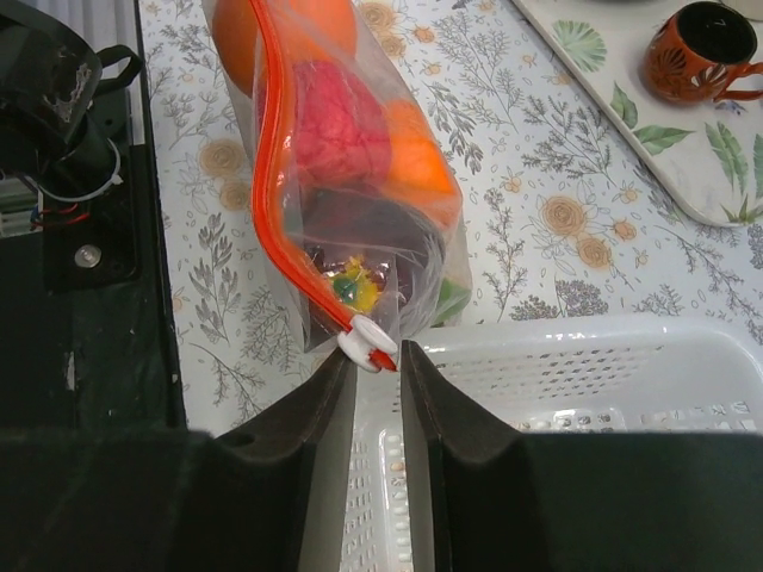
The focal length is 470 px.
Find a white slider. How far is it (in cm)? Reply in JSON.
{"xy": [366, 339], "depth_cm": 13.3}
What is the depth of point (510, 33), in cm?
47.9
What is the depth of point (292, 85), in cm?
14.5
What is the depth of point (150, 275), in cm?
36.9
